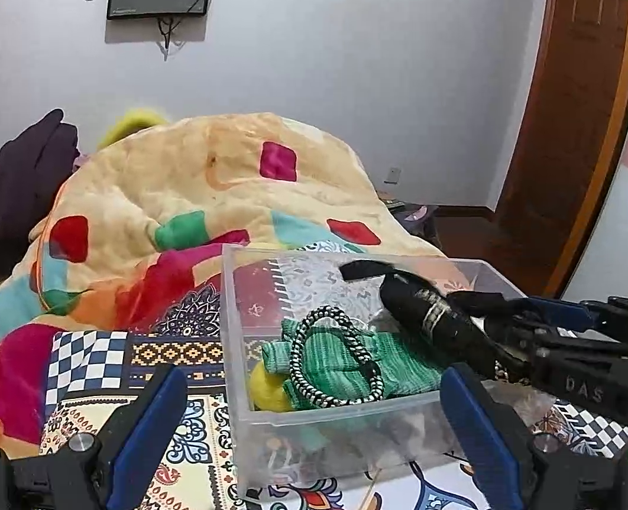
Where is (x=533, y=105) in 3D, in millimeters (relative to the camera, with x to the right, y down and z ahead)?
(1326, -923, 1782)

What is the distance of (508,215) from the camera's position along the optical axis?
2.094 meters

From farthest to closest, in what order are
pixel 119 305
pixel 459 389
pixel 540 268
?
pixel 540 268 > pixel 119 305 > pixel 459 389

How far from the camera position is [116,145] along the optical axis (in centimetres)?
71.4

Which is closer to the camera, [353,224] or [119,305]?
[119,305]

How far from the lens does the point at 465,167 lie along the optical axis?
2071 mm

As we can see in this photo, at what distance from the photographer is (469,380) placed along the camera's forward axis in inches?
3.75

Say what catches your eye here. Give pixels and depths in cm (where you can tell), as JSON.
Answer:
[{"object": "bed", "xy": [197, 481], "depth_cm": 17.1}, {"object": "clear bin", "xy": [256, 422]}, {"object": "bright quilt", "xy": [207, 195], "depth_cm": 66.4}, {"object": "wooden door", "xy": [575, 96], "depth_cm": 147.9}]

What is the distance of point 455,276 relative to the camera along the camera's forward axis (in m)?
0.346

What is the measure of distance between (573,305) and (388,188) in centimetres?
182.9

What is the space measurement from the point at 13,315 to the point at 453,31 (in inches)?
81.47

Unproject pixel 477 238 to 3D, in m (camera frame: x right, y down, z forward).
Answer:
(0.980, -0.106, 2.030)

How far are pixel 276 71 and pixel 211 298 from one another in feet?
4.403

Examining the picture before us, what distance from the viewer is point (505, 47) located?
1.678 meters

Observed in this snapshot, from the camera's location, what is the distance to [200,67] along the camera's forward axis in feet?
4.261

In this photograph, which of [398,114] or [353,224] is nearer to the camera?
[353,224]

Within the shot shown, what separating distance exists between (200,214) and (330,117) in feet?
3.956

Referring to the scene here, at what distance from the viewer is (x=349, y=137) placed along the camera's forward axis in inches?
67.59
